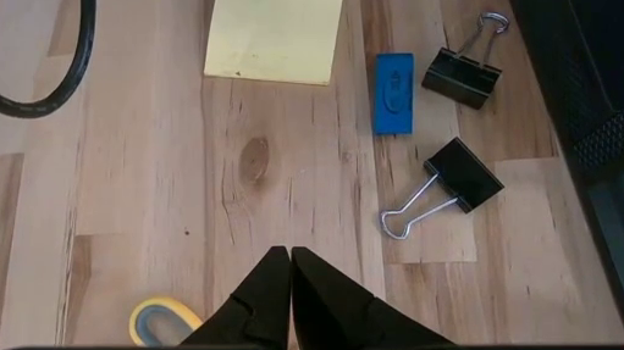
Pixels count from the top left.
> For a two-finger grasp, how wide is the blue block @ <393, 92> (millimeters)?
Roughly 19 millimeters.
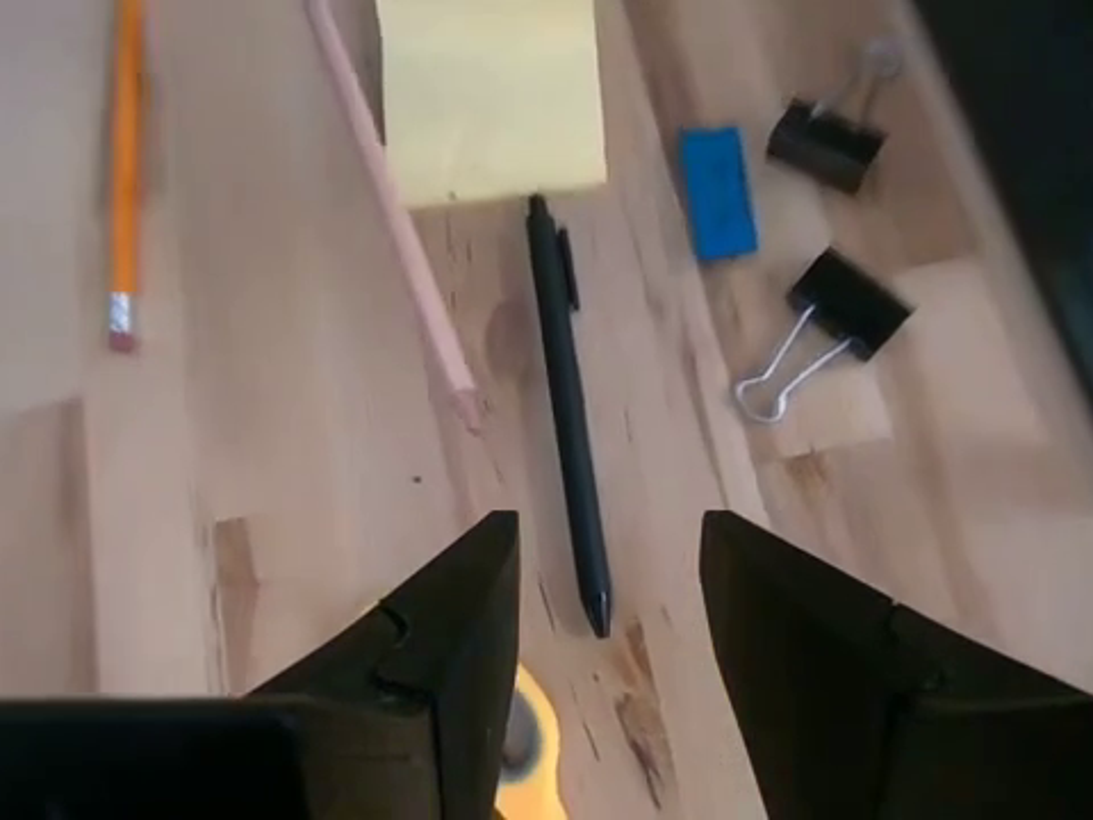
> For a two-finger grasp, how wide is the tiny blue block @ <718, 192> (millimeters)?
Roughly 22 millimeters.
